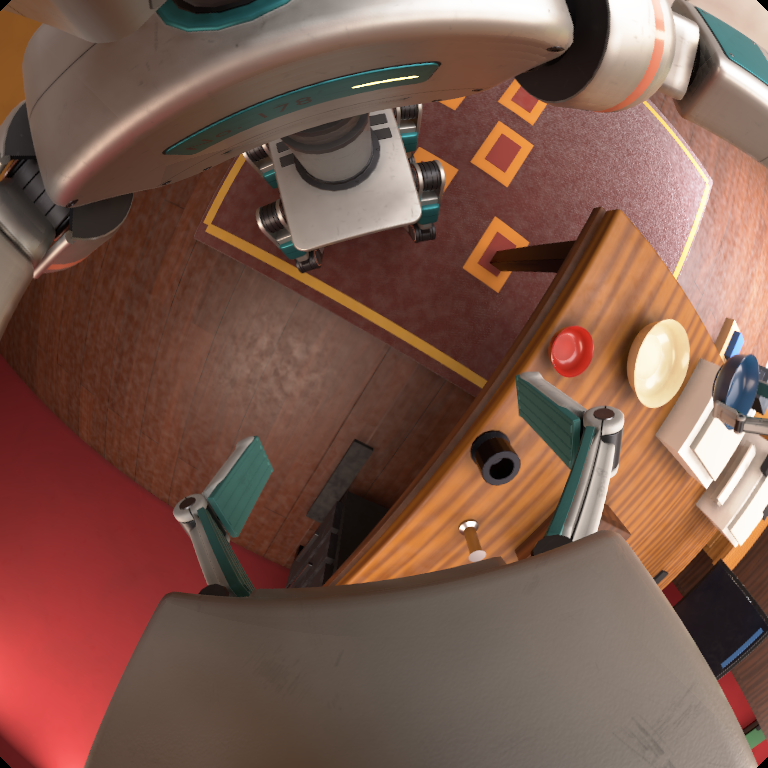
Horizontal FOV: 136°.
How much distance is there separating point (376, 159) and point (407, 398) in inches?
38.61

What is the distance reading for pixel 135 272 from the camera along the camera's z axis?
117.1cm

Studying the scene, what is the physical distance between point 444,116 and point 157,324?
5.151 feet

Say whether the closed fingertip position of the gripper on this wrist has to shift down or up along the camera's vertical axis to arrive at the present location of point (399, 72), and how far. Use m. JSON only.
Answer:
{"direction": "up", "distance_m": 0.240}

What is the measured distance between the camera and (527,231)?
1.124m

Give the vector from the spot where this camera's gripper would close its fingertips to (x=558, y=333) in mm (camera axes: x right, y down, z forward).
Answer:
(282, -105, 298)

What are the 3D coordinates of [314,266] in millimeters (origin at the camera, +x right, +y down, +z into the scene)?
(-212, -358, 923)

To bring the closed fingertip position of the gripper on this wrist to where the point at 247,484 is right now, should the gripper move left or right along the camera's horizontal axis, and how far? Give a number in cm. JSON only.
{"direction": "left", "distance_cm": 7.1}

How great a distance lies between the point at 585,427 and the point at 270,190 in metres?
1.348

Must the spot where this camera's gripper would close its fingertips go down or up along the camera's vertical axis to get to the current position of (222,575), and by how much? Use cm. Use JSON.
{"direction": "down", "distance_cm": 3.4}

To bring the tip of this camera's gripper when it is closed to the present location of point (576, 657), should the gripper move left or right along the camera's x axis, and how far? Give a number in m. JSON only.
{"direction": "right", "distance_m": 0.023}

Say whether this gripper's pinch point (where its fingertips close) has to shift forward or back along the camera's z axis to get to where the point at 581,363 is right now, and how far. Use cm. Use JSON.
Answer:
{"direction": "forward", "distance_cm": 32.4}

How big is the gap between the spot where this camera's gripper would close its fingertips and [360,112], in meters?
0.337

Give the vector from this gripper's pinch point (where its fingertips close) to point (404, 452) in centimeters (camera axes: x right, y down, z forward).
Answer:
(9.4, 29.7, 131.0)

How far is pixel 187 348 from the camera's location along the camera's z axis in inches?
51.34

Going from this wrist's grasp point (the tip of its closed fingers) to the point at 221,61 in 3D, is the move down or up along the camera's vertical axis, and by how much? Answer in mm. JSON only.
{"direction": "up", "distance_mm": 185}

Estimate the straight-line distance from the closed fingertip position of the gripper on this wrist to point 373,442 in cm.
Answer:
131.5

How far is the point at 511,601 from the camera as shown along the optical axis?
38mm

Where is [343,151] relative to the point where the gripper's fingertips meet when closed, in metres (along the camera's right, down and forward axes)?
(-0.071, -0.418, 0.276)

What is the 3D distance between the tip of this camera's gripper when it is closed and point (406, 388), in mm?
1208
